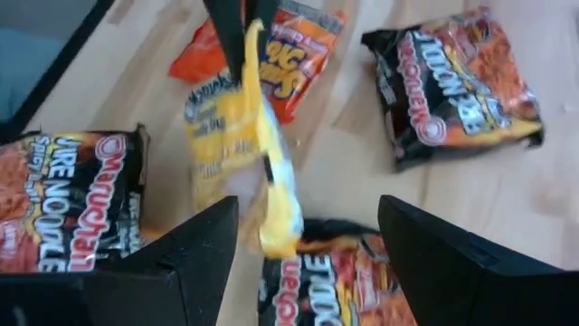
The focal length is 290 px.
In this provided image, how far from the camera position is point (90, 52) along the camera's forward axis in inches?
12.47

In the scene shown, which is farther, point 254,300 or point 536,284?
point 254,300

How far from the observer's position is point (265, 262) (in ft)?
0.712

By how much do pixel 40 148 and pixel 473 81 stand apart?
1.090 ft

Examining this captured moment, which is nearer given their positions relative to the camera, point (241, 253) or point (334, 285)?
point (334, 285)

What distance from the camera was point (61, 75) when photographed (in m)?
0.308

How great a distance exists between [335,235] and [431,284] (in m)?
0.139

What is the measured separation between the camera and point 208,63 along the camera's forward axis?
26.4 centimetres

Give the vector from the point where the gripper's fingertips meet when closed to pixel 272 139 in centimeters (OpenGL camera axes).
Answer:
(-1.7, 3.1, -3.8)

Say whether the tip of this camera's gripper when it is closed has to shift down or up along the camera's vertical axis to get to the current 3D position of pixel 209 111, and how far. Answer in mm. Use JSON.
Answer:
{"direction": "up", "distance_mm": 49}

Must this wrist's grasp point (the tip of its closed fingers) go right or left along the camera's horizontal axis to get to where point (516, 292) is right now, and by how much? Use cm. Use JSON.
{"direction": "right", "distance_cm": 3.0}

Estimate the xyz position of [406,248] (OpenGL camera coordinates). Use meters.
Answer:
(0.035, -0.025, -0.087)

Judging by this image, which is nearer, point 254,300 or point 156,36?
point 254,300

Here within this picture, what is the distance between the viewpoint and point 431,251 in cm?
7.4

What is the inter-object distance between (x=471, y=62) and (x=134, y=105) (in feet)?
1.009

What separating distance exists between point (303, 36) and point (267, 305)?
219 mm

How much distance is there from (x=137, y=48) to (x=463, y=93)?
12.52 inches

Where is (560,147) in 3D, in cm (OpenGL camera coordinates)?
(23.3, 1.4, -24.9)

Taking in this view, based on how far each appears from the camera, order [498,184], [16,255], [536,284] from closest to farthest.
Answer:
[536,284], [16,255], [498,184]

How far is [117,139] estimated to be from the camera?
0.693ft

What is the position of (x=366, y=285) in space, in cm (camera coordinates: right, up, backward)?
(5.3, -8.0, -19.3)

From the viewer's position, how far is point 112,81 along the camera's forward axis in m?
0.302

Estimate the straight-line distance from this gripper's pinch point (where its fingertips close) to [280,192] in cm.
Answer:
3.2

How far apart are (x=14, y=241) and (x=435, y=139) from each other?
295 mm

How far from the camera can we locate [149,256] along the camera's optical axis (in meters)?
0.065

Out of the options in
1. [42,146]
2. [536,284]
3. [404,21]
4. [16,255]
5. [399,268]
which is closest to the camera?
[536,284]

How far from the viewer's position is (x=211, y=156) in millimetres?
166
